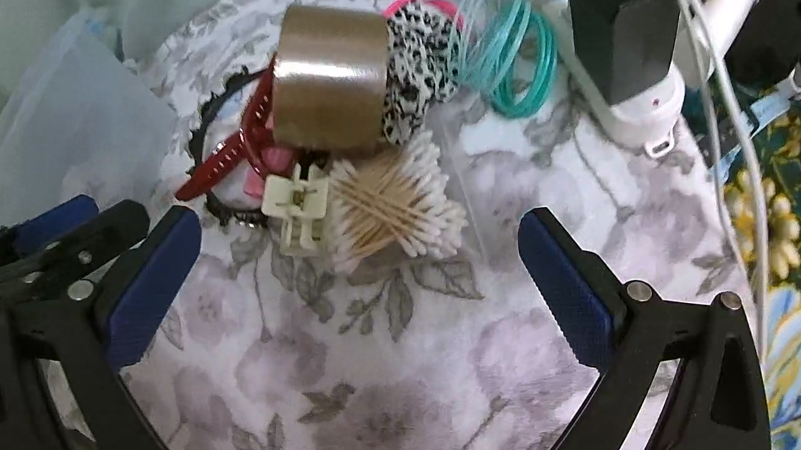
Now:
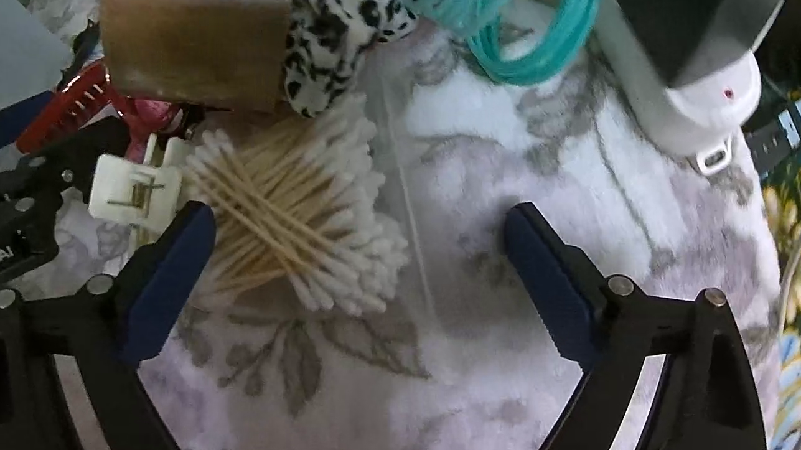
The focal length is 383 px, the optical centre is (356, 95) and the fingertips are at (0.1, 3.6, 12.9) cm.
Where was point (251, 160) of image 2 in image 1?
[367, 176]
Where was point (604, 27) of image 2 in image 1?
[574, 73]
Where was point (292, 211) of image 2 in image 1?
[397, 199]
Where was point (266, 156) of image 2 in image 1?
[376, 172]
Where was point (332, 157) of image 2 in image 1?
[417, 168]
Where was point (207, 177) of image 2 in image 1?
[339, 187]
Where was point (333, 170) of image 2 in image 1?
[418, 175]
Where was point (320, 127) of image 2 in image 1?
[408, 152]
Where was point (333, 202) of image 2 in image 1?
[421, 192]
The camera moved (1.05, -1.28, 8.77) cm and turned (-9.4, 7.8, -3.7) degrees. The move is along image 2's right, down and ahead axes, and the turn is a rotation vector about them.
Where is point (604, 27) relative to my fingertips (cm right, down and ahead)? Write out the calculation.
Same point in image 1: (574, 73)
Lens distortion: significant, but it mostly cancels in the depth
Corrected for the turn = (574, 73) rotated by (9.4, -7.8, 3.7) degrees = (516, 24)
Parallax in x = 516 − 604 = -88 px
Pixels from centre = 516 − 356 = 160 px
Depth = (focal length × move right − pixels from centre × move ahead) ÷ parallax = (383 × 1.05 − 160 × 8.77) ÷ (-88) = (402.15 − 1403.2) ÷ (-88) = -1001.05 ÷ (-88) = 11.4 cm
Right of the camera ≈ 8.9 cm
Down from the camera ≈ -2.4 cm
Offset = (right, down, depth) − fingertips = (8.9, -2.4, 11.4) − (0.1, 3.6, 12.9) = (8.8, -6.0, -1.5) cm
Between the fingers? no
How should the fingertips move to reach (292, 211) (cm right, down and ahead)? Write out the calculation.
Same point in image 1: (397, 199)
Lens distortion: small
Corrected for the turn = (397, 199) rotated by (9.4, -7.8, 3.7) degrees = (340, 134)
Parallax in y = 134 − 211 = -77 px
Pixels from centre = 134 − 95 = 39 px
Depth = (focal length × move down − pixels from centre × move ahead) ÷ parallax = (383 × (-1.28) − 39 × 8.77) ÷ (-77) = (-490.24 − 342.03) ÷ (-77) = -832.27 ÷ (-77) = 10.8 cm
Right of the camera ≈ -1.9 cm
Down from the camera ≈ 3.4 cm
Offset = (right, down, depth) − fingertips = (-1.9, 3.4, 10.8) − (0.1, 3.6, 12.9) = (-2.0, -0.2, -2.1) cm
Between the fingers? yes
